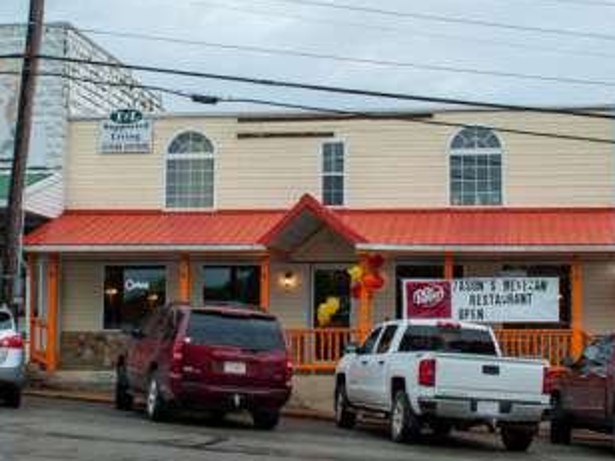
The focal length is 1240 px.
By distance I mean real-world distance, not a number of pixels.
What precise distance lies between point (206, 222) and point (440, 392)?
1120 cm

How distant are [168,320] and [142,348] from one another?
1057mm

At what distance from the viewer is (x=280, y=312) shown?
27199 millimetres

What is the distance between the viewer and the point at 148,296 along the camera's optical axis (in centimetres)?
2766

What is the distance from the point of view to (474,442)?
18649 mm

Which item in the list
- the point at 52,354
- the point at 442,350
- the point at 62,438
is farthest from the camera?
the point at 52,354

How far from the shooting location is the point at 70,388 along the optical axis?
991 inches

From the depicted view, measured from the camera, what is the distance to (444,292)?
23.8 m

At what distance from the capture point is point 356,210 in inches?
1068

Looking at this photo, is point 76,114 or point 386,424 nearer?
point 386,424

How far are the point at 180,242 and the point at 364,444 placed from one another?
933cm

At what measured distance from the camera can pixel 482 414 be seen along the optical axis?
1671 centimetres

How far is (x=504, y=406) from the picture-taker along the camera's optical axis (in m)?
16.7

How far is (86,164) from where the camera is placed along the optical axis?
2818cm

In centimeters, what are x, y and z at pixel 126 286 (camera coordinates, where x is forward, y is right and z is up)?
(2774, -403, -125)

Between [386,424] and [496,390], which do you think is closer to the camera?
[496,390]

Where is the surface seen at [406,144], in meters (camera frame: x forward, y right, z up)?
(27.01, 2.17, 1.88)

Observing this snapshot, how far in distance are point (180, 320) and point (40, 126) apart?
1147cm

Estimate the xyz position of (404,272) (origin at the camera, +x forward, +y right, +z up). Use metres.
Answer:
(26.81, 2.10, -0.91)

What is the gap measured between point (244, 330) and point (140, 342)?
2.41m

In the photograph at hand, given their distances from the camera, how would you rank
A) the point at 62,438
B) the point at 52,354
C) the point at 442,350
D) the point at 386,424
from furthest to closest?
the point at 52,354, the point at 386,424, the point at 442,350, the point at 62,438

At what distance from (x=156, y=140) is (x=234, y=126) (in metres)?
1.81

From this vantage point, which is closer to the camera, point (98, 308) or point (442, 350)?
point (442, 350)
